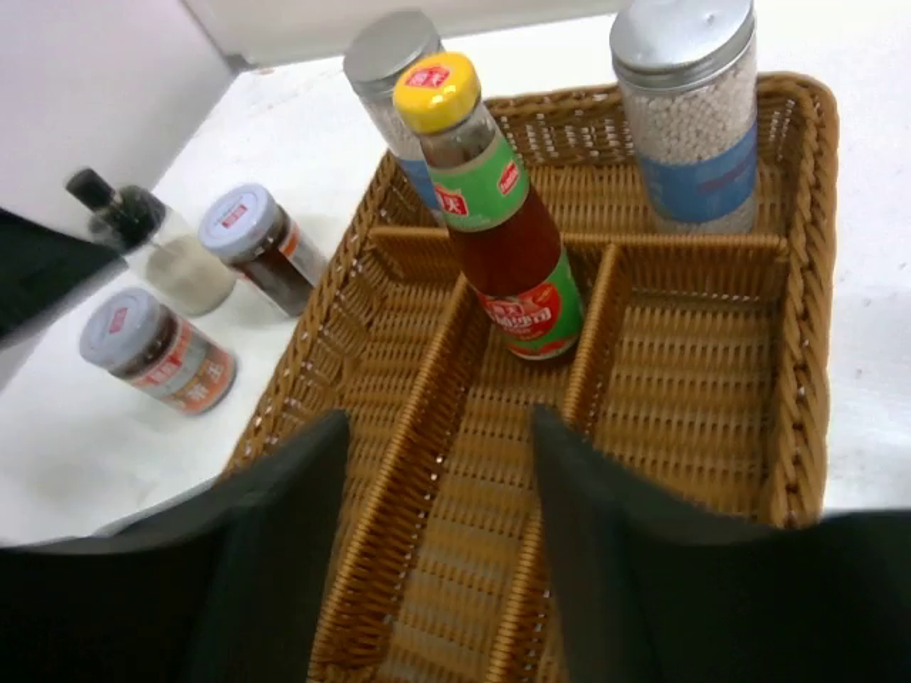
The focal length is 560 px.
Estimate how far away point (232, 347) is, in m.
0.475
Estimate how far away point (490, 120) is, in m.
0.222
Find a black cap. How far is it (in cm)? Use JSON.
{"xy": [87, 185], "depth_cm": 41.7}
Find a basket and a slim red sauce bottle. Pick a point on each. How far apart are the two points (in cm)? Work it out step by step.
Basket: at (693, 377), depth ≈ 30.7 cm
Slim red sauce bottle: at (504, 235), depth ≈ 25.1 cm
Gap in the image plane ≈ 12.8 cm
Depth gap = 30.7 - 25.1 = 5.6 cm
Total distance = √(gap in the image plane² + depth gap²) = √(12.8² + 5.6²) = 14.0 cm
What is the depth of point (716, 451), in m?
0.284
